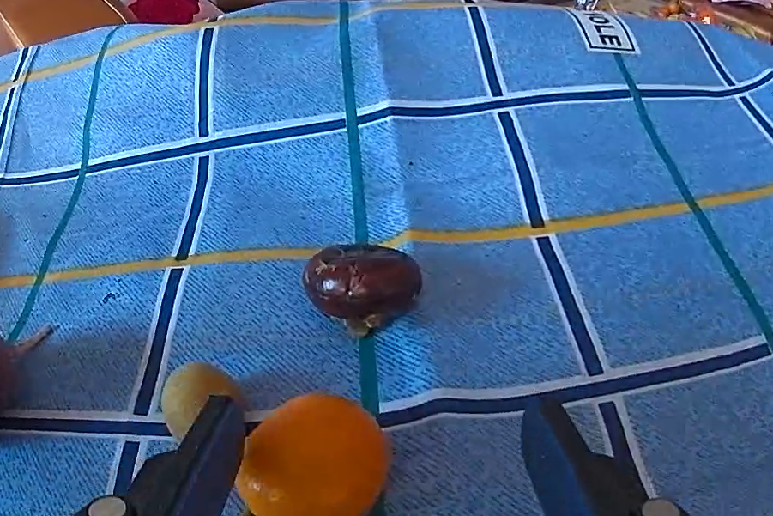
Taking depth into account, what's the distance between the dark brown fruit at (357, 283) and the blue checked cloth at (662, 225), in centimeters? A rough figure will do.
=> 14
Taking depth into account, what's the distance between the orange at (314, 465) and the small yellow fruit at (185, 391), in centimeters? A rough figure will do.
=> 5
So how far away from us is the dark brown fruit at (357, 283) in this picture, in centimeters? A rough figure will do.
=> 17
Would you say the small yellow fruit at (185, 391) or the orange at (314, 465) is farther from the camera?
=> small yellow fruit
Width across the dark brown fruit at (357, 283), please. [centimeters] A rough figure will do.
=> 4
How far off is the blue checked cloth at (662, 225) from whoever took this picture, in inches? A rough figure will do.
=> 8
